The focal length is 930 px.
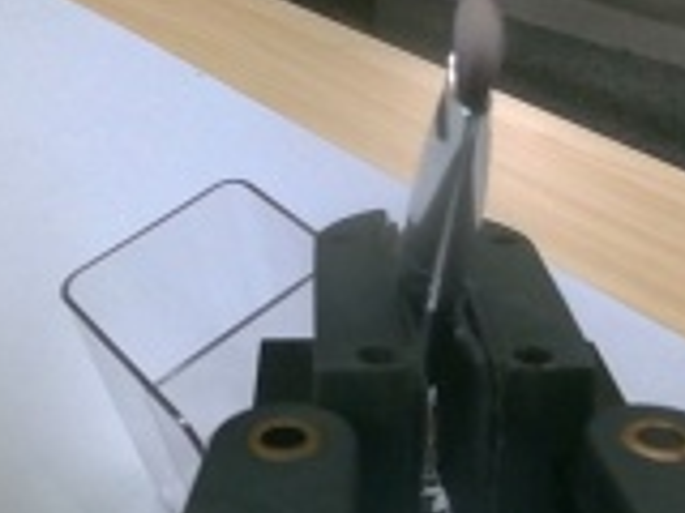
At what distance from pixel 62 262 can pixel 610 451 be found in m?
0.355

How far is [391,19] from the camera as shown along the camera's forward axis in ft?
5.856

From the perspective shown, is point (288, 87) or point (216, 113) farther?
point (288, 87)

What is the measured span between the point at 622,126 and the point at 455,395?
148.6 centimetres

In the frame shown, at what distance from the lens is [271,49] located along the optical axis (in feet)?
1.758

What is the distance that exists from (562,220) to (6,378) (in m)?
0.242

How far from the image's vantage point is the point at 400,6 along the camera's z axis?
5.949ft

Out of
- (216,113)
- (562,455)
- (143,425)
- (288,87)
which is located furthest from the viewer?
(288,87)

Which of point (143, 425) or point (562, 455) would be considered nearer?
point (562, 455)

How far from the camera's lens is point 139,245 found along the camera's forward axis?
0.254m

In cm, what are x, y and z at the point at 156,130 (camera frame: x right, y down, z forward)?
(-9.1, -6.2, 45.4)

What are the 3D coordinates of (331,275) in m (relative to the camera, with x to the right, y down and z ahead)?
(-0.001, 0.002, 0.095)

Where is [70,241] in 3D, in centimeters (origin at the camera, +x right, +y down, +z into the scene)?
(-11.9, -0.7, 40.5)

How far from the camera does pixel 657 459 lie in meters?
0.068

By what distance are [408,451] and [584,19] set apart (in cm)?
174.4

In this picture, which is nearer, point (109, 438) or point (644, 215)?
point (109, 438)

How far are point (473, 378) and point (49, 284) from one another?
13.14 inches

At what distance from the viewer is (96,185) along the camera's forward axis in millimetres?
430

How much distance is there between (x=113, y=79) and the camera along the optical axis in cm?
49.0

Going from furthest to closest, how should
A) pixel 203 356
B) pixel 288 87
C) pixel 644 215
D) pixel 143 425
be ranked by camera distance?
1. pixel 288 87
2. pixel 644 215
3. pixel 143 425
4. pixel 203 356

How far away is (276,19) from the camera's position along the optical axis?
558 millimetres

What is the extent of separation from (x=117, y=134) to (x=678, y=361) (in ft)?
0.916

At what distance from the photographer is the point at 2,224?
0.417m
